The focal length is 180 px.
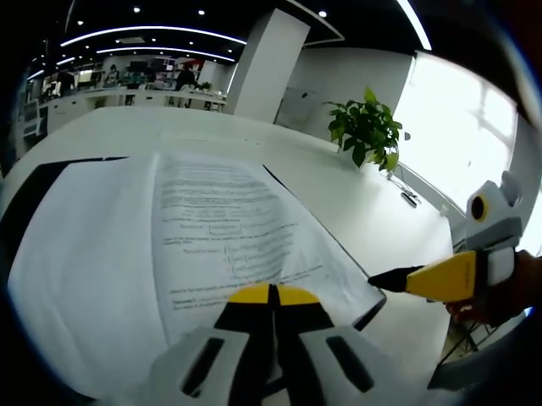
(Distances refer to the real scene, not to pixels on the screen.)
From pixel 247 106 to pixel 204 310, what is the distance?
2868 millimetres

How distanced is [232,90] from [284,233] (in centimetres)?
302.0

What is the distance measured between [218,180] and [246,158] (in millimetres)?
150

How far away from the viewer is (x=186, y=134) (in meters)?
0.38

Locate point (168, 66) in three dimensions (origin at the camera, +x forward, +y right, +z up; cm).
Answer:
(299.6, -273.2, 356.2)

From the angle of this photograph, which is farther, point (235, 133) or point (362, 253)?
point (235, 133)

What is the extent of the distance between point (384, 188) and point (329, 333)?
766mm

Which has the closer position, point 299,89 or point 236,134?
point 236,134

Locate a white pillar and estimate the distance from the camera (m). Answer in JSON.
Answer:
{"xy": [264, 68], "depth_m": 2.167}

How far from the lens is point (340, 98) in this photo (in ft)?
7.83

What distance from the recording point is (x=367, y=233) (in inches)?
10.32

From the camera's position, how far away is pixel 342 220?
269 millimetres

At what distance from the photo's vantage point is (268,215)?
0.19 metres

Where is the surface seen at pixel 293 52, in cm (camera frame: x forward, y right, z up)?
(212.5, 33.6, 246.8)

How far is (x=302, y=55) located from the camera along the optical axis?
295.7 centimetres

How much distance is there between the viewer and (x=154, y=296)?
0.265 ft

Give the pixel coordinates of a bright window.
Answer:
(449, 127)

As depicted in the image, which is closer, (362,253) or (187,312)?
(187,312)

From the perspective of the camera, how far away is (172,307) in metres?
0.08
